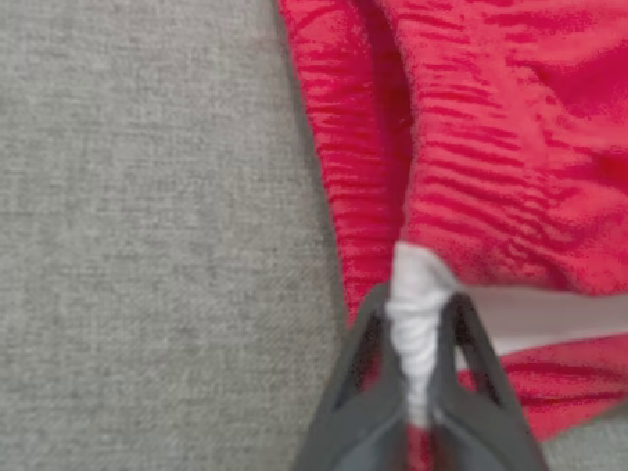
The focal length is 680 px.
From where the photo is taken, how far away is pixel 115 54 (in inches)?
5.72

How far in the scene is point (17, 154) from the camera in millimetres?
130

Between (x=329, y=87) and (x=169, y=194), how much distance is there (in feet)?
0.13

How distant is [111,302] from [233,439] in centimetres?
3.0

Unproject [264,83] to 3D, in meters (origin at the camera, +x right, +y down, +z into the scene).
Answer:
(-0.010, -0.031, 0.147)

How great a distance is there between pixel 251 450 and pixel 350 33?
9.2cm

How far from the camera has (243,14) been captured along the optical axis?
157 millimetres

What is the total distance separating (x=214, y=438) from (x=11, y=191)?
5.5 centimetres

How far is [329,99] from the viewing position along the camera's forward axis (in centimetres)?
14.3

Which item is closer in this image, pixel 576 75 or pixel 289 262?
pixel 289 262

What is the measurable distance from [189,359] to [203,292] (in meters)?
0.01

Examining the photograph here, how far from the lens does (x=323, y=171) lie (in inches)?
5.21

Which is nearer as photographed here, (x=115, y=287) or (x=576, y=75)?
(x=115, y=287)

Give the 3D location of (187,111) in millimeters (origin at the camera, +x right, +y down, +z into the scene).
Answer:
(-24, -24, 140)

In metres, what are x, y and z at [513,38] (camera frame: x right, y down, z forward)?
(0.044, -0.044, 0.148)

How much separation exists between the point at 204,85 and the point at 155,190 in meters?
0.03

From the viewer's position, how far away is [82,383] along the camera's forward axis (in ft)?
0.37

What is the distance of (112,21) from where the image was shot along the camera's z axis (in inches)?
5.90

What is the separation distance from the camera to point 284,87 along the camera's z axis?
148 mm

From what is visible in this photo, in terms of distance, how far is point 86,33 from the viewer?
0.15m
